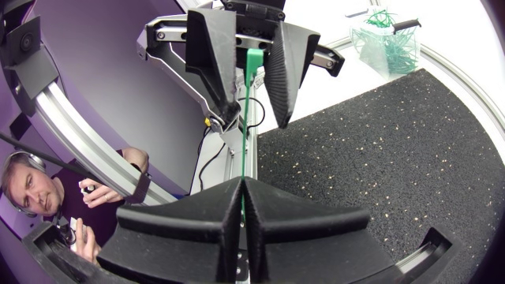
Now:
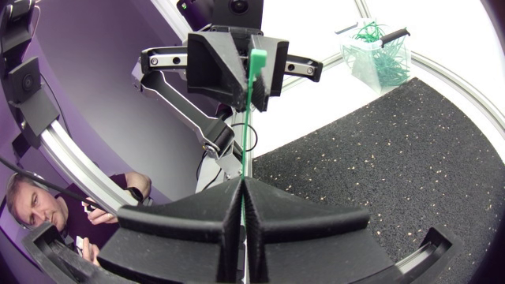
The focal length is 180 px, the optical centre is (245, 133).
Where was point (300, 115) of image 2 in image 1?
[306, 94]
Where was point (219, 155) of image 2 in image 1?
[224, 129]
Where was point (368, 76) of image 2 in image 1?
[377, 61]
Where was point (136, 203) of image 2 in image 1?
[138, 174]
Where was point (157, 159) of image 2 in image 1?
[155, 137]
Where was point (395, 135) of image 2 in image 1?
[403, 120]
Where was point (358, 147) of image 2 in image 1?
[366, 128]
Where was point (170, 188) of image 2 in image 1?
[169, 165]
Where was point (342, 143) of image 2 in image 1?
[350, 123]
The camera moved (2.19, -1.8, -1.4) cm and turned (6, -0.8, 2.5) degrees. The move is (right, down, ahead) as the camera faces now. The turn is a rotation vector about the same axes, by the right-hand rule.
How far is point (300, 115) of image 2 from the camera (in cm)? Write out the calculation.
In image 1: (306, 94)
Lens distortion: small
Corrected for the turn = (306, 94) rotated by (-6, 0.8, -2.5) degrees = (306, 111)
Disparity in x = 306 − 300 = 6 px, too small to triangulate
Estimated depth ≈ 57.0 cm
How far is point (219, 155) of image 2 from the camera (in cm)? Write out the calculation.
In image 1: (224, 129)
Lens distortion: small
Corrected for the turn = (224, 129) rotated by (-6, 0.8, -2.5) degrees = (227, 149)
Disparity in x = 227 − 219 = 8 px, too small to triangulate
Estimated depth ≈ 45.8 cm
